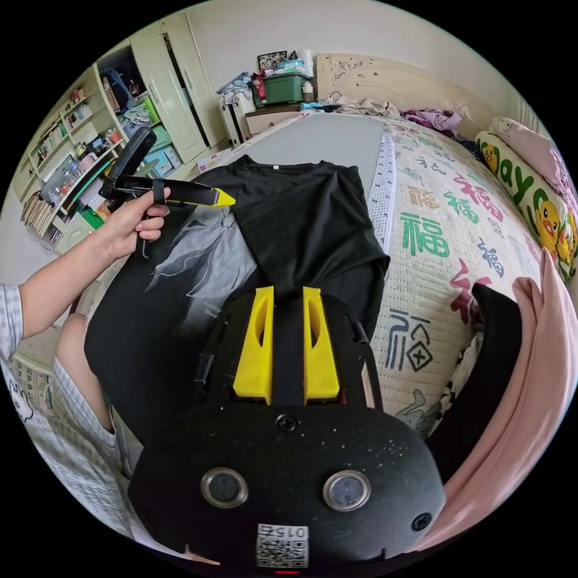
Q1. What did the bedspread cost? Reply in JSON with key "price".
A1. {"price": "can't tell from the photo"}

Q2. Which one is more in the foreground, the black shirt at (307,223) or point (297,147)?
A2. The black shirt at (307,223)

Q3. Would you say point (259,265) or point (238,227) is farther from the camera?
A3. Point (238,227)

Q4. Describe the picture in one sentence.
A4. A fisheye view over a black and yellow gripper shows a black shirt with a grey design laid out on a bed, while a person's hand holds another yellow-tipped gripper in a bedroom with shelves and a patterned bedspread.

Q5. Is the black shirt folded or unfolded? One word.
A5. Unfolded

